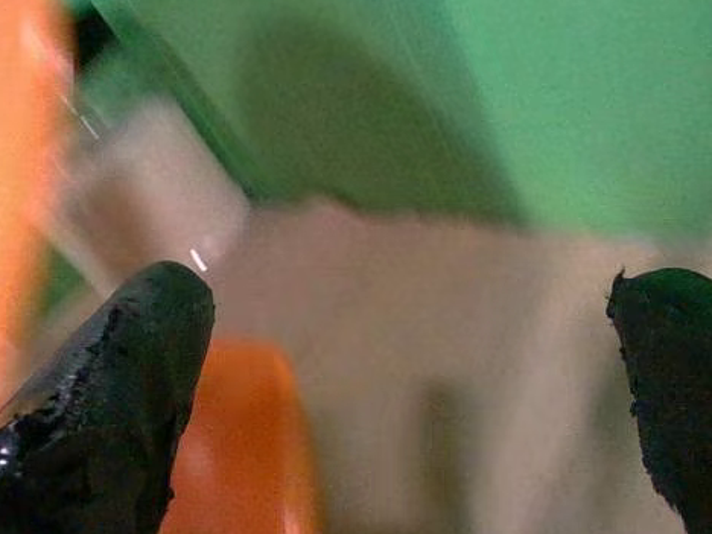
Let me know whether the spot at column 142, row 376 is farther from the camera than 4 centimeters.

yes

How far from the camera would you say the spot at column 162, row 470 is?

approx. 7.6 centimeters

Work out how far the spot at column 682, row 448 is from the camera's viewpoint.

approx. 7.9 centimeters

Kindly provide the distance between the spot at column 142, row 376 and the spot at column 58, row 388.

approx. 0.9 centimeters

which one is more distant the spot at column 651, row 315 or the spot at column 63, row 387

the spot at column 651, row 315

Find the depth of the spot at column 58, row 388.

approx. 6.6 centimeters

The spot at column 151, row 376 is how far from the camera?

approx. 7.4 centimeters

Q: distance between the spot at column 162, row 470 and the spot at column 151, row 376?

approx. 1.2 centimeters

